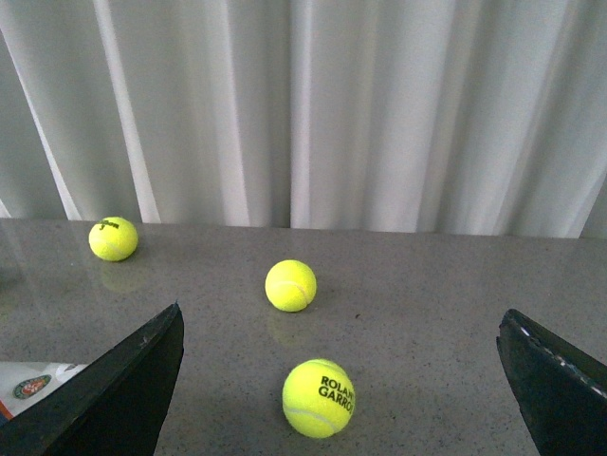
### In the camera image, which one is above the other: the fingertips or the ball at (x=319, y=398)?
the fingertips

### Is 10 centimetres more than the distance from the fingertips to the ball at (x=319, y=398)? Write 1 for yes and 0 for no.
0

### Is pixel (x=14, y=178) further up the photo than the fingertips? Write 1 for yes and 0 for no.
1

